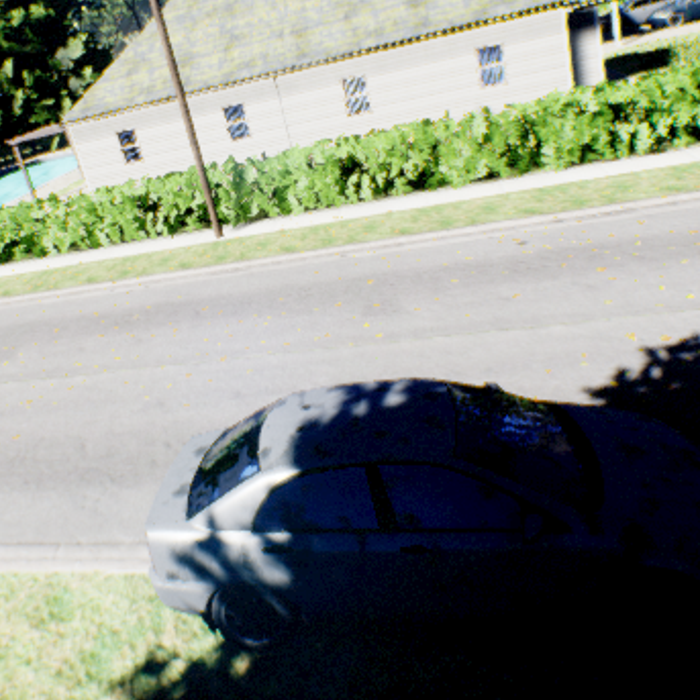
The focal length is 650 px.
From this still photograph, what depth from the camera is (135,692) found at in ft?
19.2

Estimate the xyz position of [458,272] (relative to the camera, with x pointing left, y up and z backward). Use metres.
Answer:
(-1.96, 1.49, -12.46)

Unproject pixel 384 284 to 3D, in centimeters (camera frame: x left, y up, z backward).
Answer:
(-63, 128, -1261)

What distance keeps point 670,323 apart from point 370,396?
17.7 feet

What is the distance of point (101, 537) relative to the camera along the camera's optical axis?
25.5 feet

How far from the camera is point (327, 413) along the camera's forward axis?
20.1ft

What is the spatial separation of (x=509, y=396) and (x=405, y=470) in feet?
5.45

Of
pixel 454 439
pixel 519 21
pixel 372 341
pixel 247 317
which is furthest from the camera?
pixel 519 21

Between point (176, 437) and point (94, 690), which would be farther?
point (176, 437)

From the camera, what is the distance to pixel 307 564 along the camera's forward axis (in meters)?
5.57

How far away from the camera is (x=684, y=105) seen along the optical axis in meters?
15.4

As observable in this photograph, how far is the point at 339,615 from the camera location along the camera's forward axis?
5.82 meters

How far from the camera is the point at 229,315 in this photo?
500 inches

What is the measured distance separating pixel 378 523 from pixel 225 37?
25.2 meters

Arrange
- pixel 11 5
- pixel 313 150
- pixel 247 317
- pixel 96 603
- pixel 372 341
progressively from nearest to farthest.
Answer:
1. pixel 96 603
2. pixel 372 341
3. pixel 247 317
4. pixel 313 150
5. pixel 11 5

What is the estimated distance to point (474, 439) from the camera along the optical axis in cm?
570

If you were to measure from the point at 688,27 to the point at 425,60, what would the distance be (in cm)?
1767

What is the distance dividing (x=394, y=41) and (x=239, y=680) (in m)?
22.6

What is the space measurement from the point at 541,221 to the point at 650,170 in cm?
322

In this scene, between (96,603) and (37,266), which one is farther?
(37,266)

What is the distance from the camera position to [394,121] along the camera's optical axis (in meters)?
25.0

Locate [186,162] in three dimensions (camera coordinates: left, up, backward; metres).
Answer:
(6.96, 8.03, -26.53)

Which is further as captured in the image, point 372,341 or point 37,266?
point 37,266
